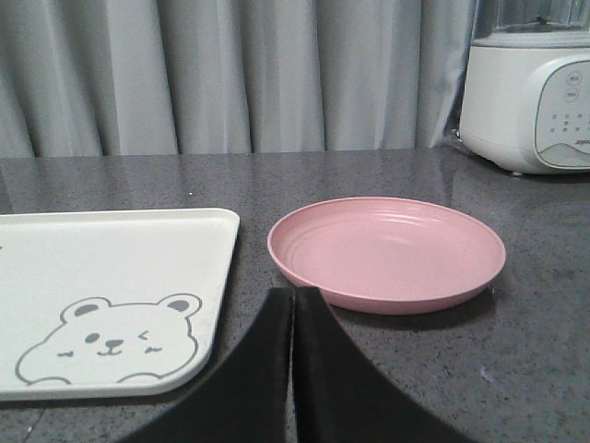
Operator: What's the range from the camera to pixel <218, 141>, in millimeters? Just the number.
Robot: 800
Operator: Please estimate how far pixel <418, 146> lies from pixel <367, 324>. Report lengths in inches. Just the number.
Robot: 20.9
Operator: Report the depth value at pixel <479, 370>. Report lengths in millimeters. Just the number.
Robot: 288
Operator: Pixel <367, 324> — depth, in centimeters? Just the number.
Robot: 33.3
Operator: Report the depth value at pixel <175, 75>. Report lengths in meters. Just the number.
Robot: 0.761
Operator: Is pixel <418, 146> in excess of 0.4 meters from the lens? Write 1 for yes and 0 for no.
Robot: 1
